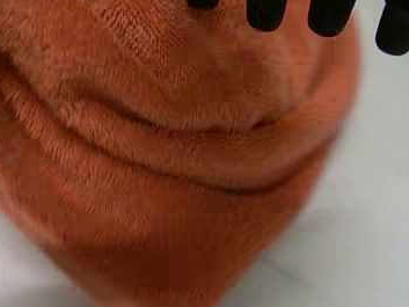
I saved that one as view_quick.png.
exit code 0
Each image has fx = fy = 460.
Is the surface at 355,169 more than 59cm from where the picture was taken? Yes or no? no
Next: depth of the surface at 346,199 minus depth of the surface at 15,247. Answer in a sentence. Depth-wise, the surface at 346,199 exceeds the surface at 15,247 by 9.4cm.
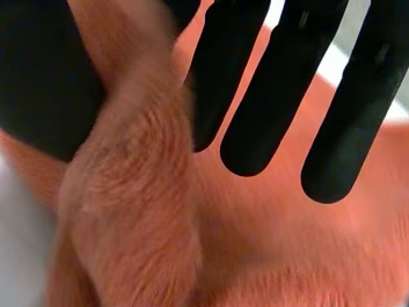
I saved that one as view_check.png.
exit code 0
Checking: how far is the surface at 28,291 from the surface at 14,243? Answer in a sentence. A string stretched from the surface at 28,291 to the surface at 14,243 would measure 1.6cm.
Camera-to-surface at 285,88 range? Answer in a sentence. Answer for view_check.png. The surface at 285,88 appears at a camera distance of 12.8cm.
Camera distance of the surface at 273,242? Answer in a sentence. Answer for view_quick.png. The depth of the surface at 273,242 is 24.4cm.
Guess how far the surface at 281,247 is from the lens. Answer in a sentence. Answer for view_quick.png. The distance from the camera to the surface at 281,247 is 24.6cm.
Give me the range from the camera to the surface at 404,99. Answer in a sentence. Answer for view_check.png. Relative to the camera, the surface at 404,99 sits at a depth of 58.1cm.
